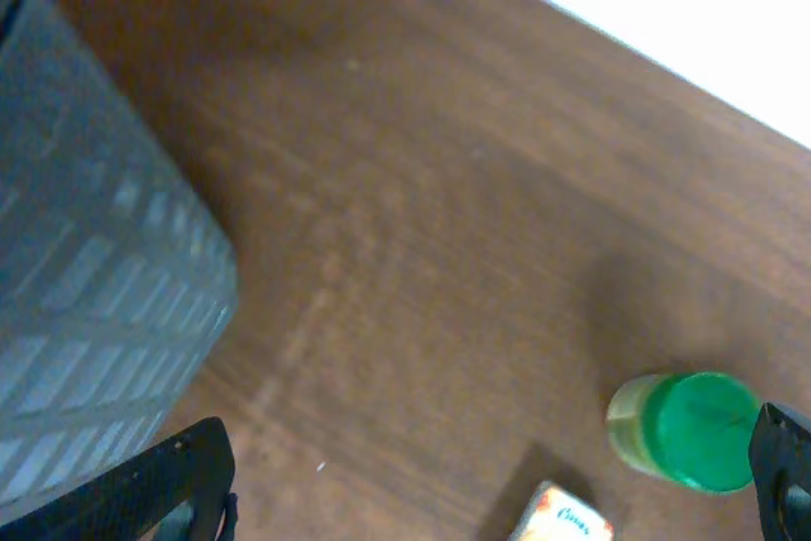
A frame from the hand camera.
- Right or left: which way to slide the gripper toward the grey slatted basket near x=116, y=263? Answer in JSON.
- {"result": "left"}
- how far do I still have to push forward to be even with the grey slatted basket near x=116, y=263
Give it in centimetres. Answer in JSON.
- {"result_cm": 9.0}
